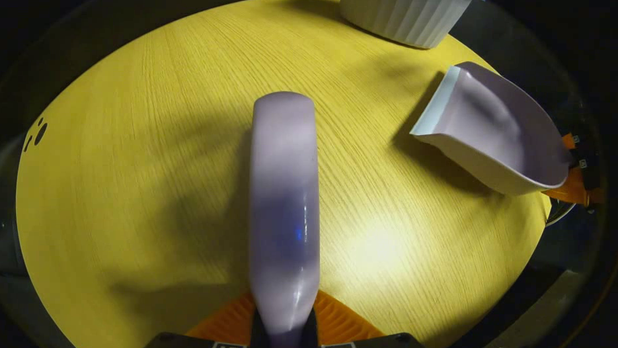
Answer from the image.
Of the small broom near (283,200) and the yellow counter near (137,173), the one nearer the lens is the small broom.
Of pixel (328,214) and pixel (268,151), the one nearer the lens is pixel (268,151).
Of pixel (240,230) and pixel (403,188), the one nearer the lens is pixel (240,230).
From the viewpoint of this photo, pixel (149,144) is 14.1cm away.
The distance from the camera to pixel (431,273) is 14.1cm.
